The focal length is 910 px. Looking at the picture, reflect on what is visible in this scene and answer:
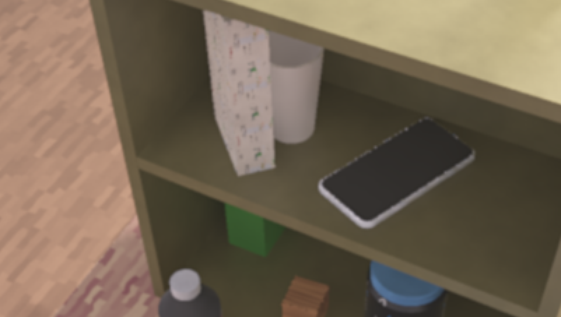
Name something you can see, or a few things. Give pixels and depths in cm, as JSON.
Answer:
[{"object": "jar", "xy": [402, 312], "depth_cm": 94.0}]

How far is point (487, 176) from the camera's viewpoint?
886 mm

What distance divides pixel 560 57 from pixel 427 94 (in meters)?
0.284

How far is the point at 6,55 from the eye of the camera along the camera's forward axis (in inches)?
108.58

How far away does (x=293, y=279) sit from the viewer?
108.7 cm

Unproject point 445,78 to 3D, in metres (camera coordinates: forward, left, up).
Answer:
(0.656, -0.119, 0.057)

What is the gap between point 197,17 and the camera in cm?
94.1

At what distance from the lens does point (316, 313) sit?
1.003 meters

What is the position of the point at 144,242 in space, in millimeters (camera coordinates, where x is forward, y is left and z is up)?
(1023, 153, -95)

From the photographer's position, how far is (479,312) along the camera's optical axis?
41.17 inches

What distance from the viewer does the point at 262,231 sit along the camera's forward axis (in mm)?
1079

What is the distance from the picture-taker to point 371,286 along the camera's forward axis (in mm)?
961
